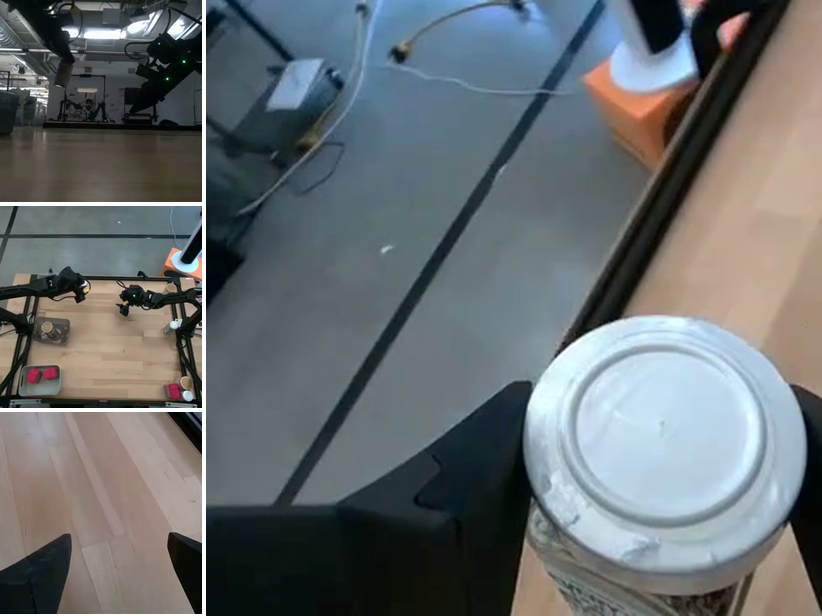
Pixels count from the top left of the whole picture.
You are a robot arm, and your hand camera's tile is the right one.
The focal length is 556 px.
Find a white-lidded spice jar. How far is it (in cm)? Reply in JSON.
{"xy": [665, 448], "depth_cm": 8.6}
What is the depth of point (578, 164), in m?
1.816
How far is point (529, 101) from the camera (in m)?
2.090
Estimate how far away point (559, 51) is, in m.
2.206
